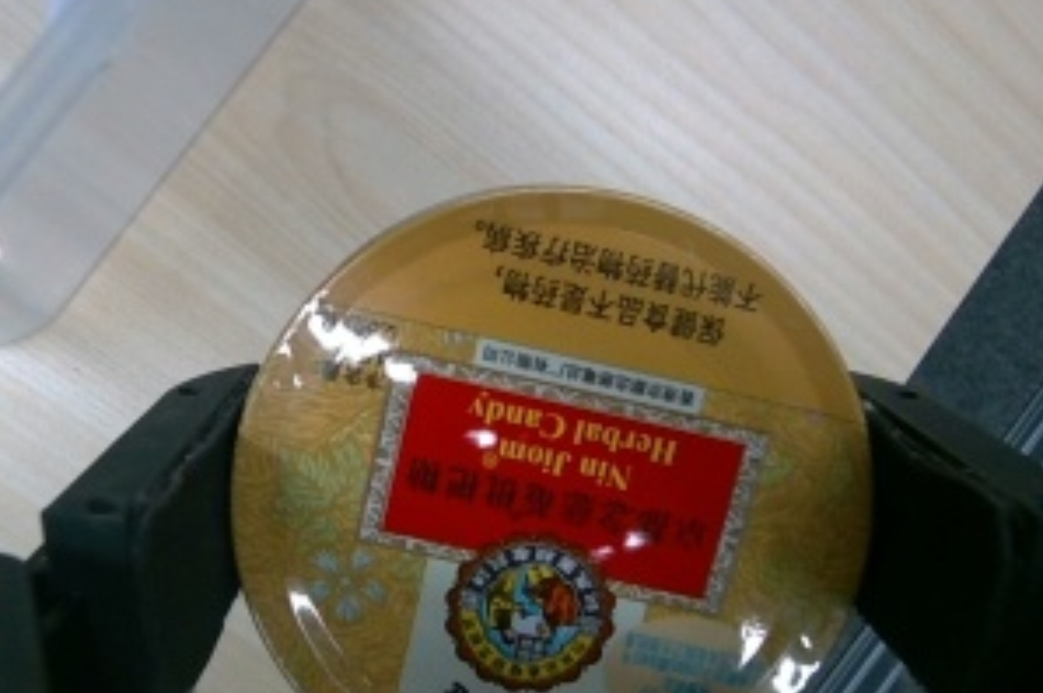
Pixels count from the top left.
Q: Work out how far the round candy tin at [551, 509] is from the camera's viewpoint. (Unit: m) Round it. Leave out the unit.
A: 0.07
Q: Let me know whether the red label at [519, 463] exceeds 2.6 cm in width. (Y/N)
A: N.
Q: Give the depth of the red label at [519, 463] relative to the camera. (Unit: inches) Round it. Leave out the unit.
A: 3
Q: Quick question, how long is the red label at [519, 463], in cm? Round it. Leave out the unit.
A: 3
